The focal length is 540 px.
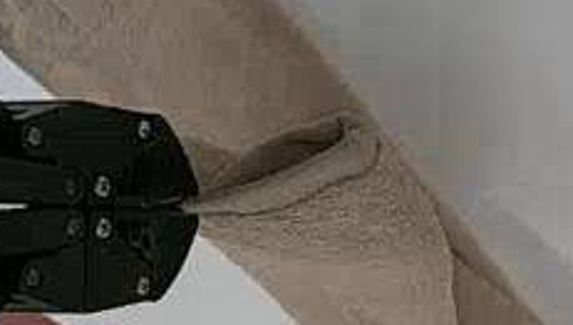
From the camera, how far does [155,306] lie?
0.492m

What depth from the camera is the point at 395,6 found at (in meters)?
0.272

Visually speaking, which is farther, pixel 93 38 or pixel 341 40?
pixel 93 38

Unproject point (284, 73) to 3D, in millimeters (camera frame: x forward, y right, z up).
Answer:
(309, 0, 49)

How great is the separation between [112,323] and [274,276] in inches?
8.36

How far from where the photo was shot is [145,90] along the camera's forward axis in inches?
13.92

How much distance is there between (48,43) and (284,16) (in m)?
0.153

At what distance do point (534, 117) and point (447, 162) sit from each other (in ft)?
0.184

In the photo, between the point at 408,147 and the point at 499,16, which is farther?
the point at 408,147

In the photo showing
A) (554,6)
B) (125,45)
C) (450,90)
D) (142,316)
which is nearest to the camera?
(554,6)

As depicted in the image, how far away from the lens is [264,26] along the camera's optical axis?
0.977 feet

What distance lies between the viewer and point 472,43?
267 mm

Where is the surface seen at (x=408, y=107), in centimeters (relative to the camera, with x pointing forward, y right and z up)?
(29.9, 6.8, 3.1)

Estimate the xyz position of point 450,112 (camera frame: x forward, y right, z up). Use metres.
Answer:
(0.290, 0.090, 0.028)

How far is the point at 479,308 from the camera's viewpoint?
33.9cm

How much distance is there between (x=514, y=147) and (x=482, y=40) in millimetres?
64

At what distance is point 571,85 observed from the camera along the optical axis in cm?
25.7

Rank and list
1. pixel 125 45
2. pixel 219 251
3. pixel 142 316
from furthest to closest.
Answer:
pixel 142 316
pixel 219 251
pixel 125 45

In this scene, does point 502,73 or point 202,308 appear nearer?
point 502,73

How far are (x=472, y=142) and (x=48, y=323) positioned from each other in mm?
2399

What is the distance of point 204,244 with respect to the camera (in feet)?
1.388

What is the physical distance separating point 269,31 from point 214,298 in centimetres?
24.8

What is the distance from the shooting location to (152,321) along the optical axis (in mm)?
508
